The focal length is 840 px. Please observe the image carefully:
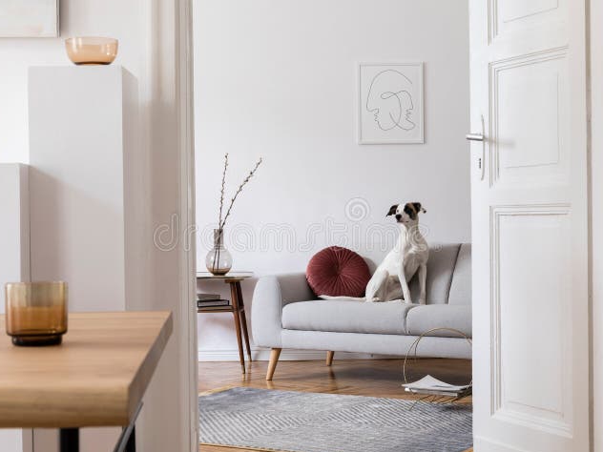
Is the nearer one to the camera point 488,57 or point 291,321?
point 488,57

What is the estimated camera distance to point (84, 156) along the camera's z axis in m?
2.50

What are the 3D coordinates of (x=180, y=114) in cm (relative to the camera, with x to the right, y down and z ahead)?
(-40, -37, 278)

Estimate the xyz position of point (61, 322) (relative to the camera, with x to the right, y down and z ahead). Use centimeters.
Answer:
(-33, 13, 115)

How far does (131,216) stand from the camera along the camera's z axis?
8.99 ft

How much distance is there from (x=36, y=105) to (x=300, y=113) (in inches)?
136

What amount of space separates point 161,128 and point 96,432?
985 mm

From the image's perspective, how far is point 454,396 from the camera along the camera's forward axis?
4.30 m

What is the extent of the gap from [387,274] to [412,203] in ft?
1.53

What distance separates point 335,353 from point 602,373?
331 centimetres

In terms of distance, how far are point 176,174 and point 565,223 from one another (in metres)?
1.26

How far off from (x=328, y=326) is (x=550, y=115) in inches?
94.0

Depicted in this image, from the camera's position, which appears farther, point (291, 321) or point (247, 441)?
point (291, 321)

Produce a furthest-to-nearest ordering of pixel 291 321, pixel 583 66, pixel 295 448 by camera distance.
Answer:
pixel 291 321 > pixel 295 448 > pixel 583 66

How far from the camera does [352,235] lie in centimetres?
571

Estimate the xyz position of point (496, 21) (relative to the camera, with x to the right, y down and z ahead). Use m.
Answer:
(0.69, -0.72, 2.96)

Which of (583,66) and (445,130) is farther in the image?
(445,130)

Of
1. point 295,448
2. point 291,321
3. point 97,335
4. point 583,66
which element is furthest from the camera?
point 291,321

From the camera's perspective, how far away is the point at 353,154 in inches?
227

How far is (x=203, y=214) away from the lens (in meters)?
5.73

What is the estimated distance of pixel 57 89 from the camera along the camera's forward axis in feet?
8.07

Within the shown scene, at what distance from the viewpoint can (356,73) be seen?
577 cm

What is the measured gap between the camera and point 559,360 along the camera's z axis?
271 centimetres
